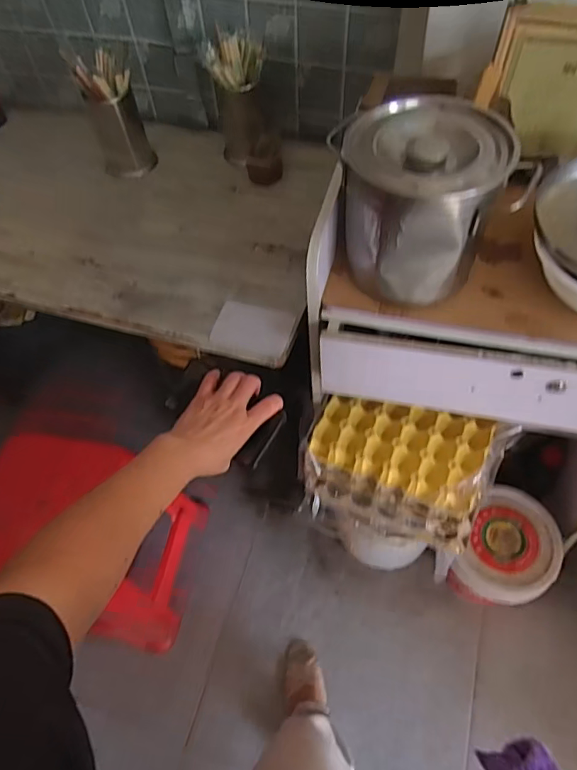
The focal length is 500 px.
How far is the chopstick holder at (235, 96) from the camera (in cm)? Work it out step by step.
Edges: (234, 31), (233, 164)
Real span ≈ 27.0 cm
Apparent span = sqrt((234 - 233)^2 + (164 - 31)^2) = 133 px
Distance from the camera = focal length * real span / apparent span = 500 * 27.0 / 133 = 101.5 cm
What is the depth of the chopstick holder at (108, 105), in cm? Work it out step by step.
Edges: (95, 50), (139, 176)
Real span ≈ 27.7 cm
Apparent span = sqrt((139 - 95)^2 + (176 - 50)^2) = 133 px
Distance from the camera = focal length * real span / apparent span = 500 * 27.7 / 133 = 104.1 cm
